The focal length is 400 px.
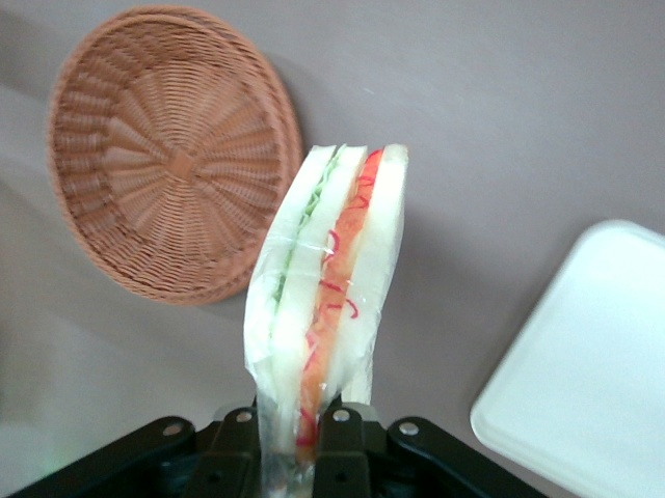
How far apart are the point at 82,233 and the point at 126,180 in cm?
7.7

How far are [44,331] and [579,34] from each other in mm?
721

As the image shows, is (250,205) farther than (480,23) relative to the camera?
Yes

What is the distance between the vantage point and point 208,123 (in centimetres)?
42.6

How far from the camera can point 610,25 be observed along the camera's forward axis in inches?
13.25

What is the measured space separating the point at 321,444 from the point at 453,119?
0.350m

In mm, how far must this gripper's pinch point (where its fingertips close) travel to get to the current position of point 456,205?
286

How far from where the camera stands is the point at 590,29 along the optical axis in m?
0.340

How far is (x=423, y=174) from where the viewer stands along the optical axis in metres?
0.397

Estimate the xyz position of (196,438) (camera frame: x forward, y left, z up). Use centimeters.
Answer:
(11.2, 3.9, -5.2)

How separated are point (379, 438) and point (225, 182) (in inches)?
14.65

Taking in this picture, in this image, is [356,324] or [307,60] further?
[307,60]

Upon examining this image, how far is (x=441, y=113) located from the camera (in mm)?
382

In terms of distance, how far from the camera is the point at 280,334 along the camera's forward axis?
0.428 ft

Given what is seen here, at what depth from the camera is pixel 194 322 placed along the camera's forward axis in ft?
1.640

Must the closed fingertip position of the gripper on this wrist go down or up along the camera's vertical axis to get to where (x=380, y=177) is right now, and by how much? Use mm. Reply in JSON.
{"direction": "up", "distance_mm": 85}

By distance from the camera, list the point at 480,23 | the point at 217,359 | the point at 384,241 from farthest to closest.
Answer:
1. the point at 217,359
2. the point at 480,23
3. the point at 384,241

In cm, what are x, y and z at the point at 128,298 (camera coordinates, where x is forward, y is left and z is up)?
(51.7, 26.7, -5.7)

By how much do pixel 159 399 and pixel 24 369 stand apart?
0.744 feet

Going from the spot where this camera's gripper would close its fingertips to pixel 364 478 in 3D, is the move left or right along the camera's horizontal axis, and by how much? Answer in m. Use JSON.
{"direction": "right", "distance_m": 0.018}

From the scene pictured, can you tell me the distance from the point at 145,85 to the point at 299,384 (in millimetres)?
427

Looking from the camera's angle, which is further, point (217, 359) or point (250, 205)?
point (217, 359)

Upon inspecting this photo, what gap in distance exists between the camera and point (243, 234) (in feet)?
1.452

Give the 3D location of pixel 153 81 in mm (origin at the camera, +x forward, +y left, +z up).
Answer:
(430, 196, 186)

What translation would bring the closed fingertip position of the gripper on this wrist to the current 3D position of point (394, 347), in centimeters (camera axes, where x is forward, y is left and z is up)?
(28.1, -7.7, -5.0)

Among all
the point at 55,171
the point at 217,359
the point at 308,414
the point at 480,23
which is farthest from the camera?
the point at 217,359

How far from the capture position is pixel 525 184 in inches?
14.87
